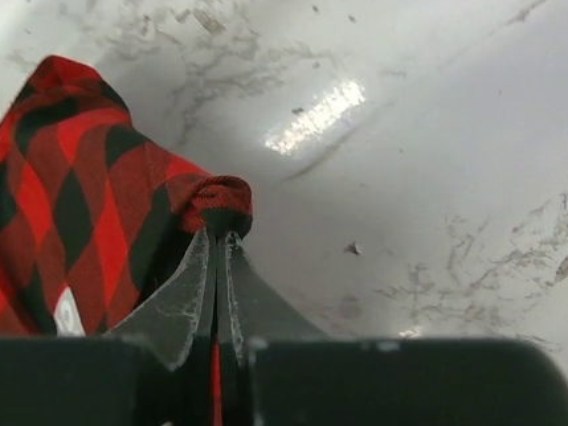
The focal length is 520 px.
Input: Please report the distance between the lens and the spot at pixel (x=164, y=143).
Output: Maybe 336 mm.
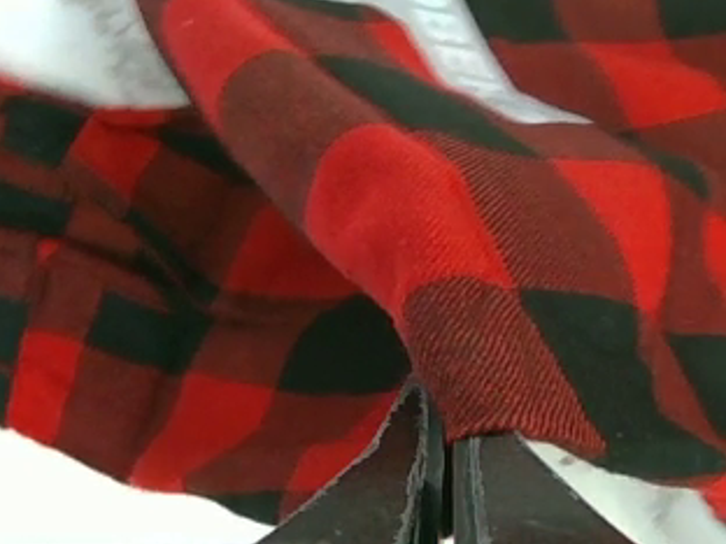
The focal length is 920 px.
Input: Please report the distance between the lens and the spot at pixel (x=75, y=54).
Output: Maybe 273 mm.
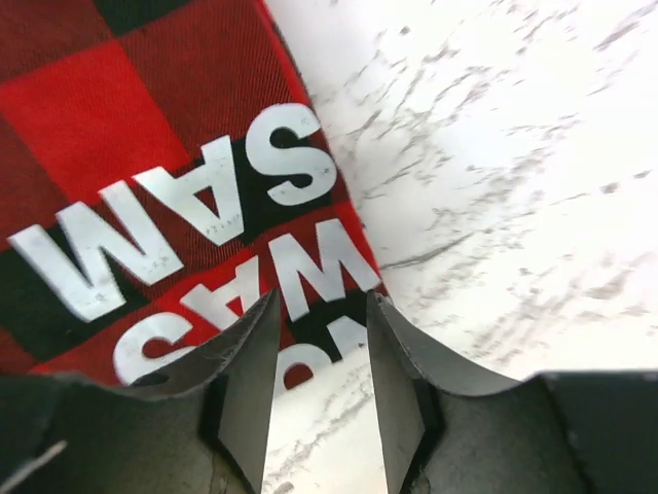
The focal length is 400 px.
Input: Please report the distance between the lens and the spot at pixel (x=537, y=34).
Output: Maybe 192 mm.
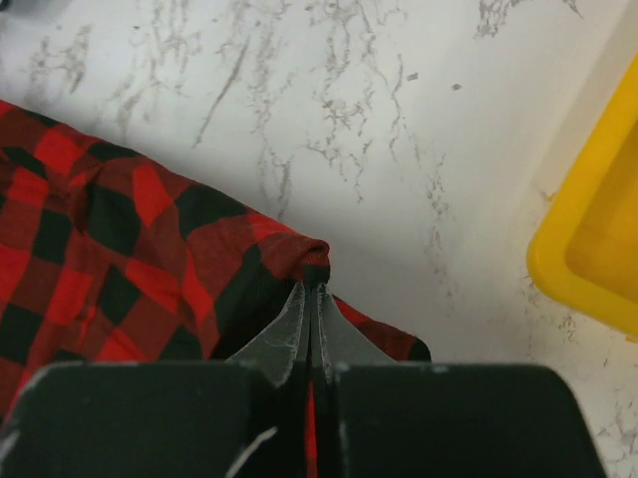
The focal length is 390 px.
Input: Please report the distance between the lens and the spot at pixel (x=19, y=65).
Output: Maybe 343 mm.
